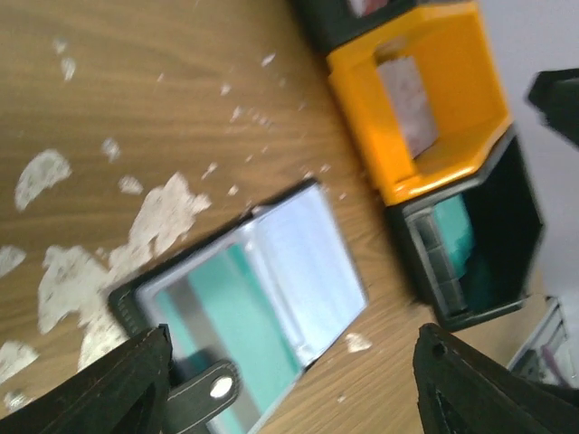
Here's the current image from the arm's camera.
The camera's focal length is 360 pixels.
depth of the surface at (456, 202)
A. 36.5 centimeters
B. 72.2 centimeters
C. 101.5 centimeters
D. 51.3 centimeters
A
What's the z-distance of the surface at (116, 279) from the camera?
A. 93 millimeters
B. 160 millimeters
B
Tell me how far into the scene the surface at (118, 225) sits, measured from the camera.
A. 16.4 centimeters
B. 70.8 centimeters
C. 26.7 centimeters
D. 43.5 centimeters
A
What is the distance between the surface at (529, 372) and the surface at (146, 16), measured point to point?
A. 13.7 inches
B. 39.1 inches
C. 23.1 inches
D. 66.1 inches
C
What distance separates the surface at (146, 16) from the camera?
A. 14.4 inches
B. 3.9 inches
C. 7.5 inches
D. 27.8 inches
C
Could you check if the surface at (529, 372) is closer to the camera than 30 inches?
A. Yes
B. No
A
